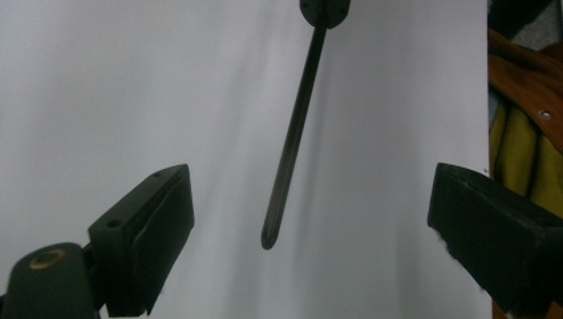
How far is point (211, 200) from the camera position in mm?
164

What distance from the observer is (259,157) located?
0.565 feet

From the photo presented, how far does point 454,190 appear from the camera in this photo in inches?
3.30

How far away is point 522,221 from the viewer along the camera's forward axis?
0.207 ft

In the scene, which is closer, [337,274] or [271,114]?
[337,274]

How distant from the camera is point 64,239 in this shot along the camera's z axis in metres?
0.15

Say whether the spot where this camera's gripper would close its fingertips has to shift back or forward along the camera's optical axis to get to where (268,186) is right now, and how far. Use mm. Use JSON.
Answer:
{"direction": "forward", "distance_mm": 55}

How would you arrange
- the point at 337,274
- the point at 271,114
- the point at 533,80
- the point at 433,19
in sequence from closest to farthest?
the point at 337,274
the point at 271,114
the point at 433,19
the point at 533,80

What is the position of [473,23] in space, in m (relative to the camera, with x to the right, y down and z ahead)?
(0.139, -0.099, 0.207)

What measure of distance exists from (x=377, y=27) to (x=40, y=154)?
0.746ft

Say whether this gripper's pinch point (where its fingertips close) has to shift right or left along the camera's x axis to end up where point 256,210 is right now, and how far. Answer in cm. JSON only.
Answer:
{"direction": "left", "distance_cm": 2.4}

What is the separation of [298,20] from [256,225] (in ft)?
0.46

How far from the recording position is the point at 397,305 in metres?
0.16

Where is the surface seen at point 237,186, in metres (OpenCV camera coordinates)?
(-0.026, 0.016, 0.167)

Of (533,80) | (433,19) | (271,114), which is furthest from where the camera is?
(533,80)

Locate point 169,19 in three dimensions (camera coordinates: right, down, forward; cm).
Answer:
(-7.5, -9.3, 19.1)

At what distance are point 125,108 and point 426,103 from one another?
191 mm

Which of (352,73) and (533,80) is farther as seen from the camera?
(533,80)

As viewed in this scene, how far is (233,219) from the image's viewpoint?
162 mm

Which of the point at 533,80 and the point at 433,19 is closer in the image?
the point at 433,19

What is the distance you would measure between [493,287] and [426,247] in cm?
10.2

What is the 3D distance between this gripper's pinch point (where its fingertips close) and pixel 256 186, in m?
0.06

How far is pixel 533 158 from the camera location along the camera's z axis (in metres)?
0.23

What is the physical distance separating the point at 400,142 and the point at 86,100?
0.637ft

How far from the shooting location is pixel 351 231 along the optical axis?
16.5 cm

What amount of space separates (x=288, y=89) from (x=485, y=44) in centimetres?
14.7

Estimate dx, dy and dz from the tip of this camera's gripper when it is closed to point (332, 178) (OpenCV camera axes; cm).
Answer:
(2.0, 0.4, 5.8)
